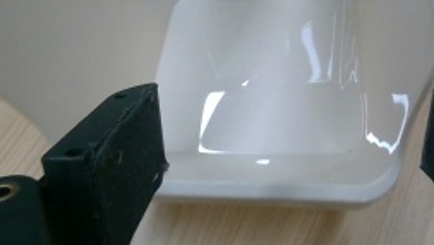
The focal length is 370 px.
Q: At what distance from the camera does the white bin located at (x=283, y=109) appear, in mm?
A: 210 mm
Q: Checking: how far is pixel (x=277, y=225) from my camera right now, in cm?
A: 18.2 cm
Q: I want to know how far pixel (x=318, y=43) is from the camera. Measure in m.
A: 0.226 m
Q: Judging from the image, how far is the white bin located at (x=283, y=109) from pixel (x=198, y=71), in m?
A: 0.062 m
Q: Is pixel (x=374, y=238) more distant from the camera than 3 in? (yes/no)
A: yes
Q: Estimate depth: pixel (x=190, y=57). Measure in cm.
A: 24.3 cm
